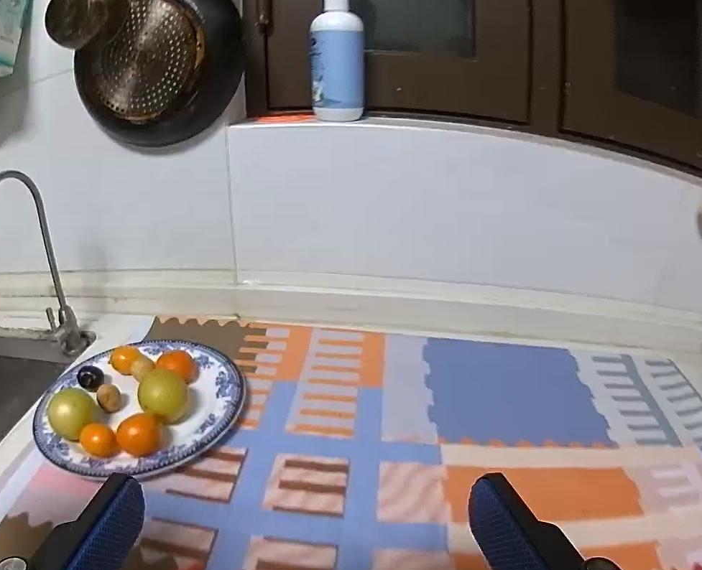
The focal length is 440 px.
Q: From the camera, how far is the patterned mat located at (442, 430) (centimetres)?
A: Relative to the camera, the patterned mat located at (442, 430) sits at a depth of 37.6 cm.
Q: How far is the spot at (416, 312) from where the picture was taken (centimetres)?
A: Seen from the camera, the spot at (416, 312) lies at a depth of 54.1 cm.
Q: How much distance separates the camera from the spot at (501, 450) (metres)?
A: The spot at (501, 450) sits 0.352 m from the camera.
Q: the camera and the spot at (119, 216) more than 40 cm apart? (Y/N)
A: Y
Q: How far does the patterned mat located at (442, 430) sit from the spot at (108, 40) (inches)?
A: In the real scene, the spot at (108, 40) and the patterned mat located at (442, 430) are separated by 21.2 in, point to point.
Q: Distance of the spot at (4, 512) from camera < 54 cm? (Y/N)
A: Y
